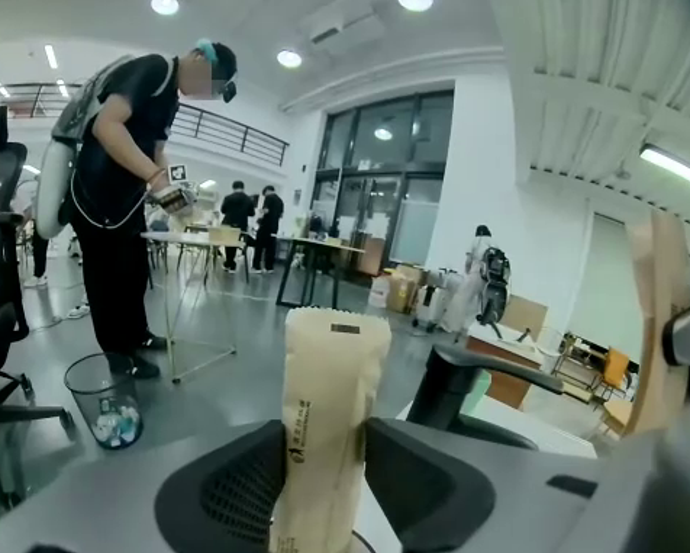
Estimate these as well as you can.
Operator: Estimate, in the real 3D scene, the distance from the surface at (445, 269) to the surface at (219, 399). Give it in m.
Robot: 2.85 m.
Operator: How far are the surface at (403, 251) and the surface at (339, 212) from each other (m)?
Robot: 1.94 m.
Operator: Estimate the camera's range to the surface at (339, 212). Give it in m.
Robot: 5.41 m.
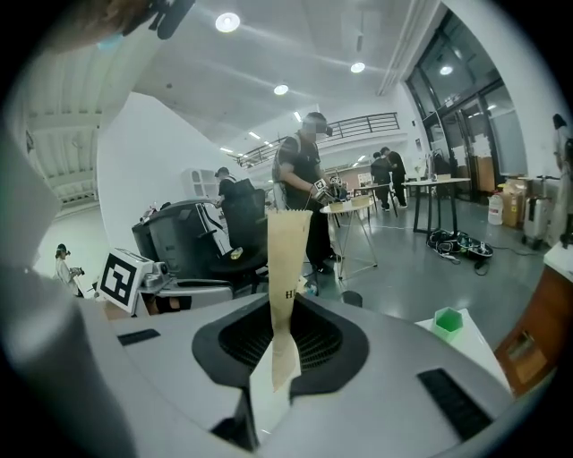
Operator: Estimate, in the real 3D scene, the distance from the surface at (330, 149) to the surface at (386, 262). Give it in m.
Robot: 5.49 m.
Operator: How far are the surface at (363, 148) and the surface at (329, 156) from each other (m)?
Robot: 1.45 m.
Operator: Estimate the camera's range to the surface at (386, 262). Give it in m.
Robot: 1.23 m.
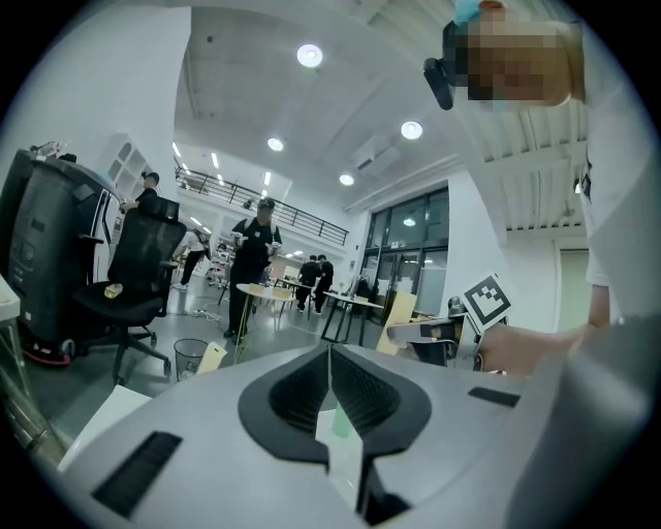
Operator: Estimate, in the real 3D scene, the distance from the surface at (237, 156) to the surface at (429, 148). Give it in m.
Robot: 7.28 m.
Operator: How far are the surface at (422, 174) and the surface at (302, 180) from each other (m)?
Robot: 5.09 m.
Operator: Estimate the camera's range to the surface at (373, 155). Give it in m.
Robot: 4.11 m.
